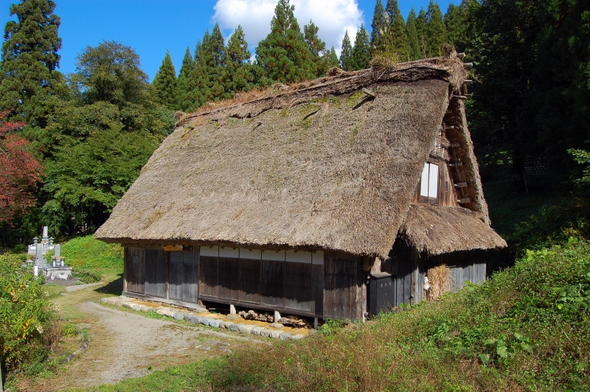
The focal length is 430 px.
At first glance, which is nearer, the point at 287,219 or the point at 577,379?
the point at 577,379

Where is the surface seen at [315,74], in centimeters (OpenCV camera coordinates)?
(151, -910, 3206)

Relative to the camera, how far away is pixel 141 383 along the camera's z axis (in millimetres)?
7031

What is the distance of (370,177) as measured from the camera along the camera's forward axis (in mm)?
10031

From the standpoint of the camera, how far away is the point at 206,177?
14102 mm

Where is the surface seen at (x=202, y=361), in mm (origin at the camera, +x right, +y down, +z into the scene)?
(-1768, 3162, 8211)

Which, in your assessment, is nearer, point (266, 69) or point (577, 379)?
point (577, 379)

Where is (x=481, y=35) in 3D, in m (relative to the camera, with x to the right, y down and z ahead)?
(10.25, -8.83, 23.67)

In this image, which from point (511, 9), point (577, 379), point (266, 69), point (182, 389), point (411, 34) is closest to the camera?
point (577, 379)

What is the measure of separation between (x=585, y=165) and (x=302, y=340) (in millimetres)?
13317

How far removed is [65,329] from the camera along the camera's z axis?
9.95 metres

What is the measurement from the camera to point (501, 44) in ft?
72.5

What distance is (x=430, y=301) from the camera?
10.8 meters

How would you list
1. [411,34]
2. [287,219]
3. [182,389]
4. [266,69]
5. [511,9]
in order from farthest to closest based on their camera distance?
[411,34] > [266,69] > [511,9] > [287,219] > [182,389]

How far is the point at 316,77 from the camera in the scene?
32.3 metres

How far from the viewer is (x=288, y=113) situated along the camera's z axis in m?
14.2

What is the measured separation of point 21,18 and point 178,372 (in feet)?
109

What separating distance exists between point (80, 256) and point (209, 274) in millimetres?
15867

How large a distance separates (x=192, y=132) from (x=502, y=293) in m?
13.6

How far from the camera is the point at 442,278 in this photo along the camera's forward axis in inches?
484

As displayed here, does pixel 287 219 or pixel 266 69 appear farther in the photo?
pixel 266 69

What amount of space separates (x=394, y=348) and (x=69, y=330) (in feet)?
25.4

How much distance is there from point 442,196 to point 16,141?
24.2m
